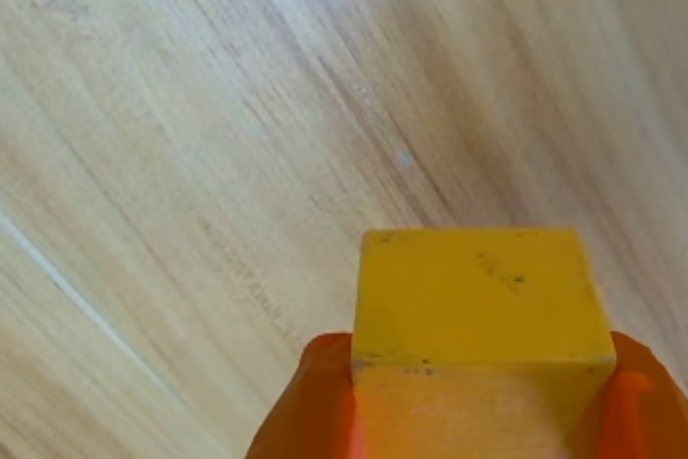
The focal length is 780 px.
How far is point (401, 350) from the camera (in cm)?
12.1
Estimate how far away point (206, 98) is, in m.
0.190
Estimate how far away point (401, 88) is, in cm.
18.9
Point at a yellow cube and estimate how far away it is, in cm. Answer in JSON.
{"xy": [485, 354], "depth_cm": 12.1}
